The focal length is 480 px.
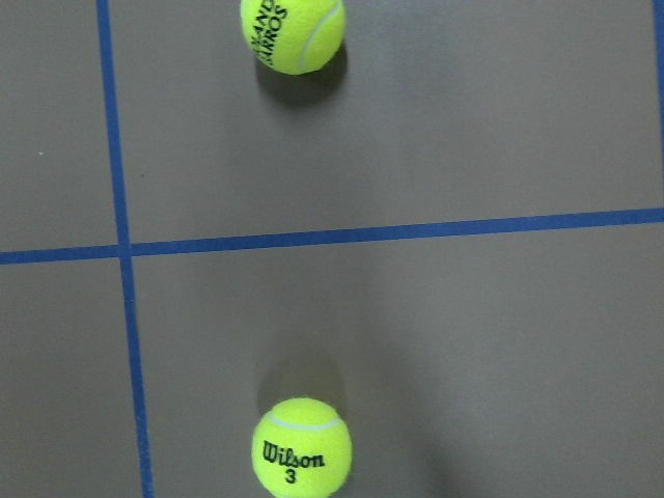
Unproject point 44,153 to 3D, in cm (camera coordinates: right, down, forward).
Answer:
(-23.1, -7.6, 38.2)

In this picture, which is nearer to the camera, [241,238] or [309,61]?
[309,61]

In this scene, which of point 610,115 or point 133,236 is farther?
point 133,236

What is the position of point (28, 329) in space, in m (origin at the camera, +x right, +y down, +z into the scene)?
(-0.249, 0.068, 0.392)

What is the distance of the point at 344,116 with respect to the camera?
0.35 m

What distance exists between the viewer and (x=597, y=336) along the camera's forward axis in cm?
34.3

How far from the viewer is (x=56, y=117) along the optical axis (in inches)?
14.96

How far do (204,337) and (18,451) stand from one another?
194mm

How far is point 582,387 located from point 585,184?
146 mm

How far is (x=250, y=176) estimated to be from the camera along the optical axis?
1.193 ft

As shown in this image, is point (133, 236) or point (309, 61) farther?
point (133, 236)

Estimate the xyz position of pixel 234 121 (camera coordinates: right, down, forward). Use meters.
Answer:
(-0.074, -0.095, 0.363)

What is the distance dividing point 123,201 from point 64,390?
0.16 m

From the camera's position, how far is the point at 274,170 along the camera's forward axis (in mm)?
361

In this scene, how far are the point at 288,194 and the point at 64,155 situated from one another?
0.18 meters

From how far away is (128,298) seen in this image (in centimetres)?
38.1

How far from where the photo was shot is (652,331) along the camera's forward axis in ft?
1.11

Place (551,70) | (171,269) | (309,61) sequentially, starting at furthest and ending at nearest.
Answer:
(171,269) → (551,70) → (309,61)

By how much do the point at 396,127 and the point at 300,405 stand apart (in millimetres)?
210

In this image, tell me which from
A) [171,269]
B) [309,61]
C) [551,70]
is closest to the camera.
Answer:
[309,61]

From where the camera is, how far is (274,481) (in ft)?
1.00

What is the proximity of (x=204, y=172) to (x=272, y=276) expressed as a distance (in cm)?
9.5

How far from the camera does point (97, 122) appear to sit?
376 millimetres
